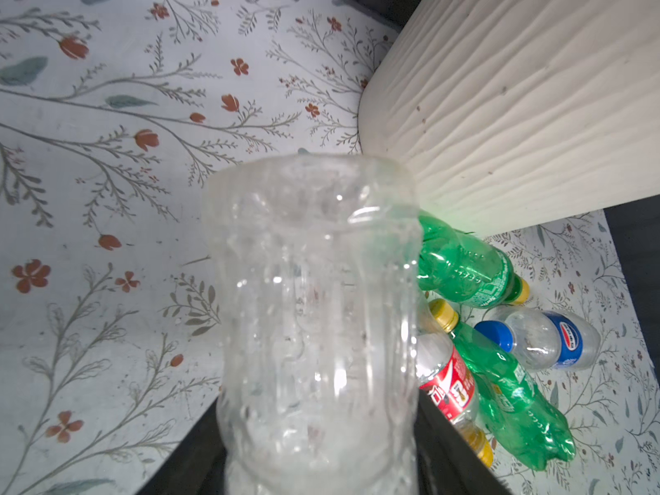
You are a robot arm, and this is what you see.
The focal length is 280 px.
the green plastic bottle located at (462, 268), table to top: 60mm.
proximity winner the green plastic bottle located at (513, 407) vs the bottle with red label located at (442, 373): The bottle with red label.
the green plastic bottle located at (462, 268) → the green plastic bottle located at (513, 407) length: 110mm.
